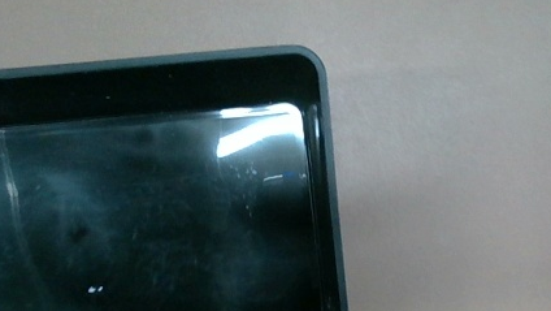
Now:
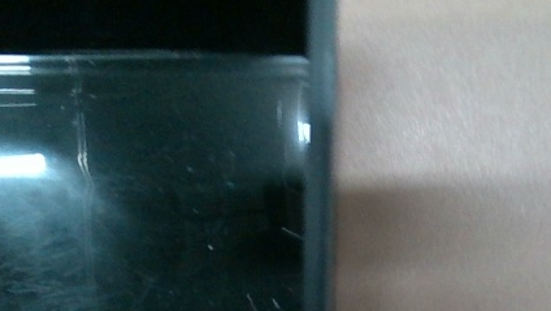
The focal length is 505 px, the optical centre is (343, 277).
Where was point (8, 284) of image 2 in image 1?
[141, 239]
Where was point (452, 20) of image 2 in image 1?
[362, 69]
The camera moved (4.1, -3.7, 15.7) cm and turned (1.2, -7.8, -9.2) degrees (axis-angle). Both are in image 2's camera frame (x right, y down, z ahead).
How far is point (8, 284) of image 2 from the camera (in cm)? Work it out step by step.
Match in image 1: (141, 239)
Lens distortion: small
Without the rotation = (141, 239) rotated by (-1.2, 7.8, 9.2) degrees = (224, 226)
Parallax in x = 224 - 8 = 216 px
Pixels from centre = 224 - 343 = -119 px
Depth = (focal length * move right - pixels from centre * move ahead) / parallax = (505 * 4.1 - (-119) * 15.7) / 216 = (2070.5 - (-1868.3)) / 216 = 3938.8 / 216 = 18.2 cm
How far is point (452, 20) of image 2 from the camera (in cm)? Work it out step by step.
Match in image 1: (362, 69)
Lens distortion: small
Without the rotation = (362, 69) rotated by (-1.2, 7.8, 9.2) degrees = (464, 89)
Parallax in y = 89 - 20 = 69 px
Pixels from centre = 89 - 277 = -188 px
Depth = (focal length * move down - pixels from centre * move ahead) / parallax = (505 * (-3.7) - (-188) * 15.7) / 69 = (-1868.5 - (-2951.6)) / 69 = 1083.1 / 69 = 15.7 cm
